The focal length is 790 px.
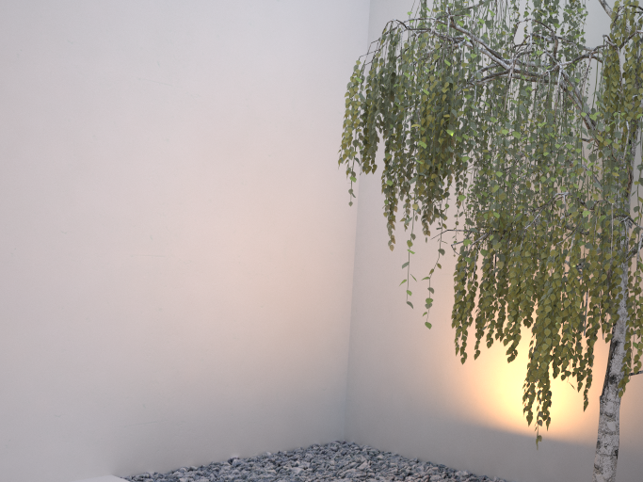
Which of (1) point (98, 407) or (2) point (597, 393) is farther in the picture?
(1) point (98, 407)

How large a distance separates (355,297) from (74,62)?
2.02 metres

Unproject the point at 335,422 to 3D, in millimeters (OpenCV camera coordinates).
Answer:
(87, 1186, 5374)

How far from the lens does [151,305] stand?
4622 millimetres

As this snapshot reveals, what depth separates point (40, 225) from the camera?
4308 millimetres

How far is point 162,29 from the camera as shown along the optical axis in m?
4.66

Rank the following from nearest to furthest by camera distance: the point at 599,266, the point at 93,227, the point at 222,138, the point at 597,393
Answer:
1. the point at 599,266
2. the point at 597,393
3. the point at 93,227
4. the point at 222,138

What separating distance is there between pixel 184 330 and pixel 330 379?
1056mm

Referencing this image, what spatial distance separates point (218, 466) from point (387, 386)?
107 cm

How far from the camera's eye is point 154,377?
4635 mm

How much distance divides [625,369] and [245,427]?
3063 millimetres

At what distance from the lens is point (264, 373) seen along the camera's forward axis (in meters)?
5.04

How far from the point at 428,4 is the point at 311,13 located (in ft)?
2.28

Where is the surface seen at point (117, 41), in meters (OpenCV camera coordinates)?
(-0.94, -0.94, 4.52)

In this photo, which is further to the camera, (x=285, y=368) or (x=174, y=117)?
(x=285, y=368)

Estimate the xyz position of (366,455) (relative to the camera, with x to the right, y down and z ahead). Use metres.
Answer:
(0.27, 1.33, 5.04)

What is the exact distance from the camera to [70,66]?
4.39 meters

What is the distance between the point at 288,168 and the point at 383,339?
3.87ft

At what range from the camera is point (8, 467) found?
4.22m

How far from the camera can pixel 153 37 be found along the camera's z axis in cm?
463

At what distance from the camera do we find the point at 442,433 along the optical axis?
15.5ft

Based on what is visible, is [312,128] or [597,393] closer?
[597,393]

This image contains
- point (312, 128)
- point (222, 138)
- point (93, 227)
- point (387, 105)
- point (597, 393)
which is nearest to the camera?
point (387, 105)
